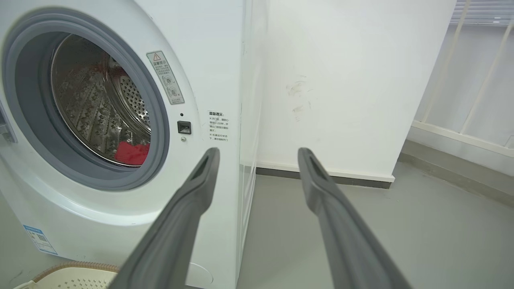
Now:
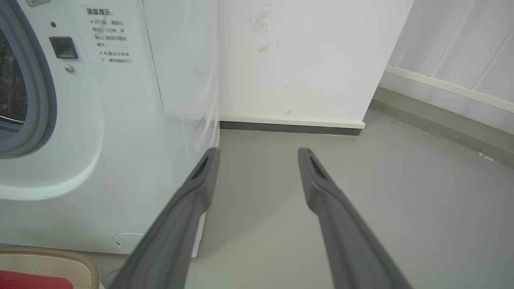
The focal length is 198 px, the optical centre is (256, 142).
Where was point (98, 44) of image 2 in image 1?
[210, 129]
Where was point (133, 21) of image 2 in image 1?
[234, 119]
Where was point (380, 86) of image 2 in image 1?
[409, 139]
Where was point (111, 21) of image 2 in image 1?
[222, 119]
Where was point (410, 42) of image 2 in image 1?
[436, 101]
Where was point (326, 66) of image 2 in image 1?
[354, 125]
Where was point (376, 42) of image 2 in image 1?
[400, 105]
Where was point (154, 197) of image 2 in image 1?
[216, 231]
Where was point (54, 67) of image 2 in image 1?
[173, 137]
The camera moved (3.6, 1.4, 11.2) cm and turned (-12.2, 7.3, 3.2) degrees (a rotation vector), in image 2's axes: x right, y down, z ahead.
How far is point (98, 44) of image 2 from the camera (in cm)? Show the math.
In image 1: (210, 129)
Lens distortion: too large to triangulate
Estimated depth ≈ 18.4 cm
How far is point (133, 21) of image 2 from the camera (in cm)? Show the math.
In image 1: (234, 119)
Lens distortion: small
Without the rotation = (234, 119) rotated by (12.2, -7.3, -3.2) degrees = (204, 75)
Parallax in x = 204 - 133 = 71 px
Pixels from centre = 204 - 256 = -52 px
Depth = (focal length * move right - pixels from centre * move ahead) / parallax = (198 * 3.6 - (-52) * 11.2) / 71 = (712.8 - (-582.4)) / 71 = 1295.2 / 71 = 18.2 cm
